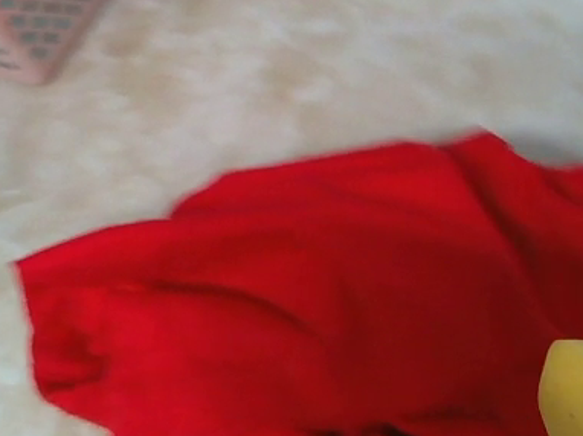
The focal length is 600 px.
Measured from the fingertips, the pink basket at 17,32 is 13.8 inches away.
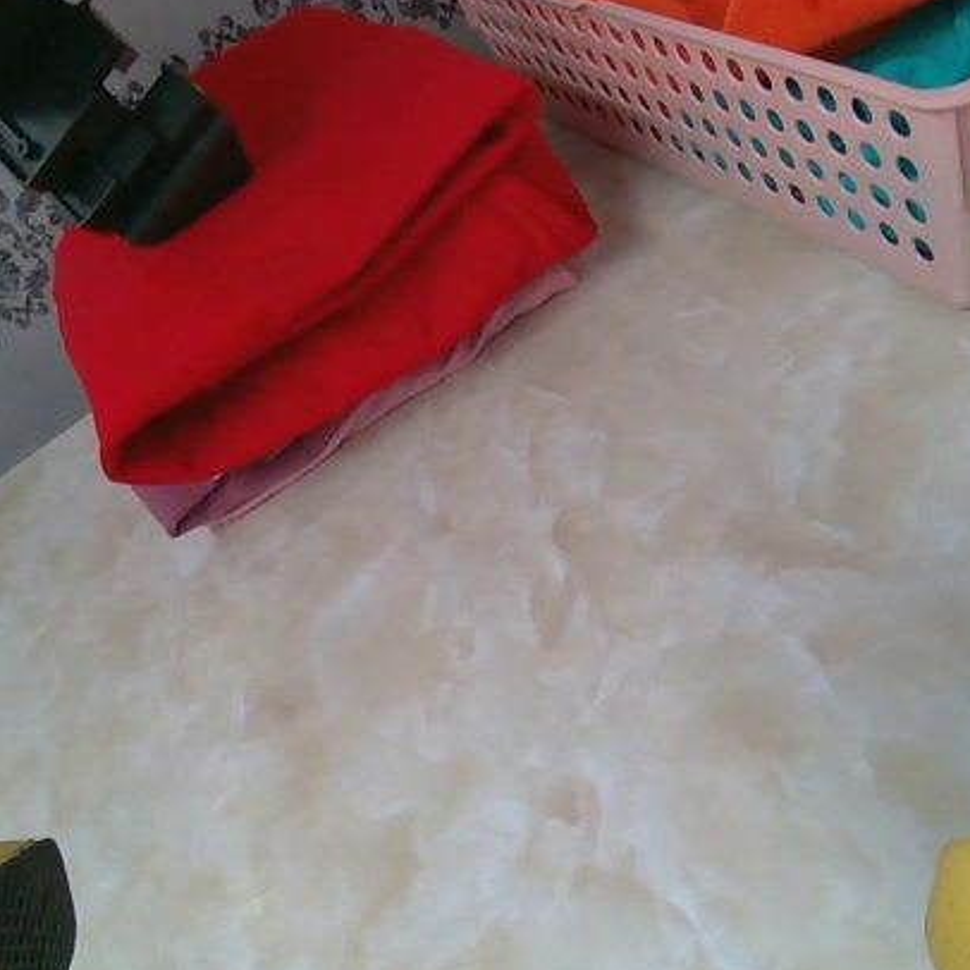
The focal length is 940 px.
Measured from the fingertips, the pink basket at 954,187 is 9.5 inches away.
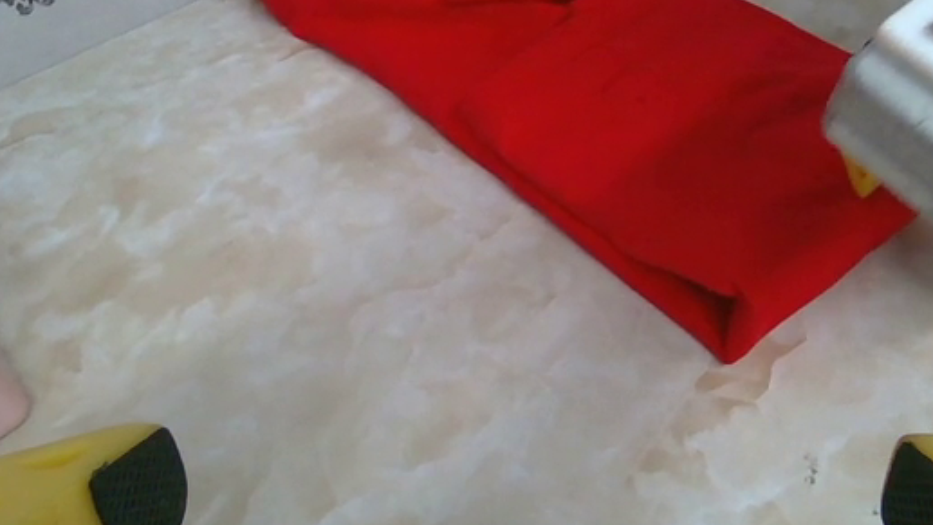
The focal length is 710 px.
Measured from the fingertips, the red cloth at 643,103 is 10.5 inches away.
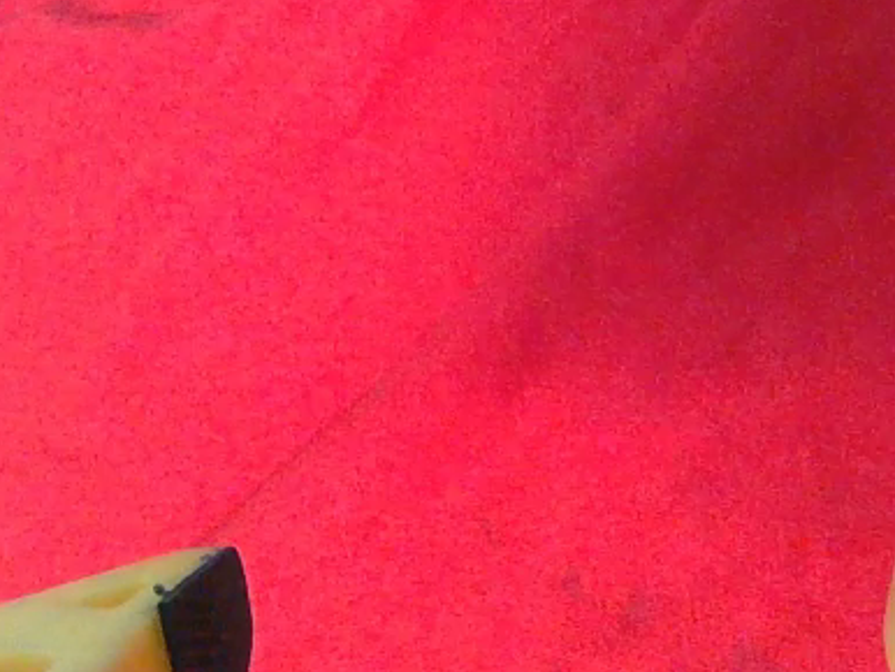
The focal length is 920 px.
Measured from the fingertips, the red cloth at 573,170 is 3.8 inches away.
